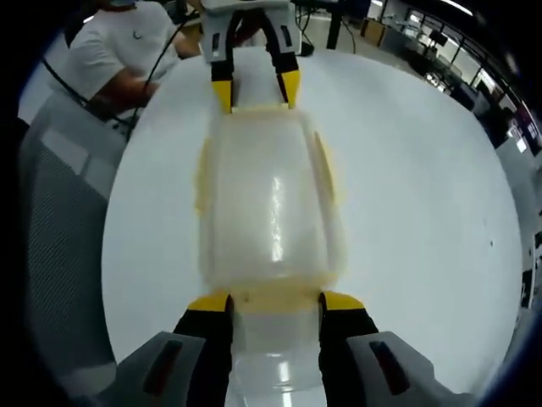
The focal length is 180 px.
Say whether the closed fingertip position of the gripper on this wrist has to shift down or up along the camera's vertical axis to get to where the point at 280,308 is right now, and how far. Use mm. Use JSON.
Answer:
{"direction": "down", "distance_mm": 19}

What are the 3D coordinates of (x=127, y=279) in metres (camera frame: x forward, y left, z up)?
(0.123, 0.143, -0.070)

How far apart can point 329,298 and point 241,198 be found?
104 mm

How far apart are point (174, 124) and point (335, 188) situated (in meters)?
0.207

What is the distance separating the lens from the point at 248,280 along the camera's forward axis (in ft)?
0.421

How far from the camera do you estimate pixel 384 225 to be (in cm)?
14.4

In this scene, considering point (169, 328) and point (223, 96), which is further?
point (223, 96)

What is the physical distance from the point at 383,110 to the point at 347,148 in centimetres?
12.6

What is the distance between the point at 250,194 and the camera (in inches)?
6.01

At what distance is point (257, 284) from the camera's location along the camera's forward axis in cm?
12.6

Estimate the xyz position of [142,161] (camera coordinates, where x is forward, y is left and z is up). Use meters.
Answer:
(0.168, 0.155, 0.056)

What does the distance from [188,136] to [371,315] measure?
258 millimetres

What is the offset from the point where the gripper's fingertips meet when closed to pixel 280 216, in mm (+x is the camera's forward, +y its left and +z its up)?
(19, 5, 49)

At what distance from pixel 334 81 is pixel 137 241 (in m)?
0.342

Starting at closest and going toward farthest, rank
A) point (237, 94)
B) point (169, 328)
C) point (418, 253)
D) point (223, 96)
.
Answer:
point (169, 328), point (418, 253), point (223, 96), point (237, 94)

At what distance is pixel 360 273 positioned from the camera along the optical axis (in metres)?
0.130

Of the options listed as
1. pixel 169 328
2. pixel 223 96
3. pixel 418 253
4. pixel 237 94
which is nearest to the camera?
pixel 169 328

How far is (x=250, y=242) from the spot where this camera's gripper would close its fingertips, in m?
0.043

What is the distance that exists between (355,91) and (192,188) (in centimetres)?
26.9

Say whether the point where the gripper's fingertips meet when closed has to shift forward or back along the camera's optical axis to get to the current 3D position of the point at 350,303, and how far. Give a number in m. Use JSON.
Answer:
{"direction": "back", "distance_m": 0.045}

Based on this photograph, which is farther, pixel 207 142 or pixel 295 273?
pixel 207 142

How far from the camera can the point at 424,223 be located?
0.144 m

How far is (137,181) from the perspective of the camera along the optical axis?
0.158m

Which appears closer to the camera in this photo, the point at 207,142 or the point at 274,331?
the point at 274,331

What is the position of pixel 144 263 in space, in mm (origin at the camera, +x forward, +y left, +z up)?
(130, 119, -51)

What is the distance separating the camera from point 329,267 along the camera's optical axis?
0.132m

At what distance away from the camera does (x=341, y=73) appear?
0.240 metres
